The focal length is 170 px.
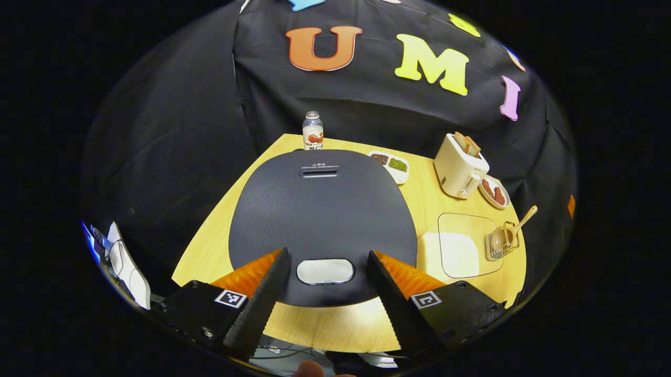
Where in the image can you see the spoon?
(529, 213)

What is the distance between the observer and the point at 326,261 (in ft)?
0.477

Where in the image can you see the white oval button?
(325, 271)

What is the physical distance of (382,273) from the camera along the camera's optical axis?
108mm

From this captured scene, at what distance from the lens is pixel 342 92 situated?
57.4cm

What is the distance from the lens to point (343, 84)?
0.548m

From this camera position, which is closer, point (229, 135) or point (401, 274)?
point (401, 274)

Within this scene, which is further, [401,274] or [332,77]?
[332,77]

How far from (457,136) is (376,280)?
0.526 meters

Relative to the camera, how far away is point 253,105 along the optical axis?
2.260 ft

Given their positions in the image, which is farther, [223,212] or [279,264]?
[223,212]

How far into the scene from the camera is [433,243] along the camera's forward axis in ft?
0.950

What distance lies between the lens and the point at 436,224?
359 mm

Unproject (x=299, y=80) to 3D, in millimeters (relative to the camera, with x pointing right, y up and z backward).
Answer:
(-150, 534, -560)

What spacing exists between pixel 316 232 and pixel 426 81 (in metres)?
0.720

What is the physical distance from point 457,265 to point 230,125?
3.470 feet

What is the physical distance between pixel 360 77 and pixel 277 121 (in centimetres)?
46.5

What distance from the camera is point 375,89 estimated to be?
539 millimetres

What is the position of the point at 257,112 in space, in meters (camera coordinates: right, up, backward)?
(-0.399, 0.455, -0.715)
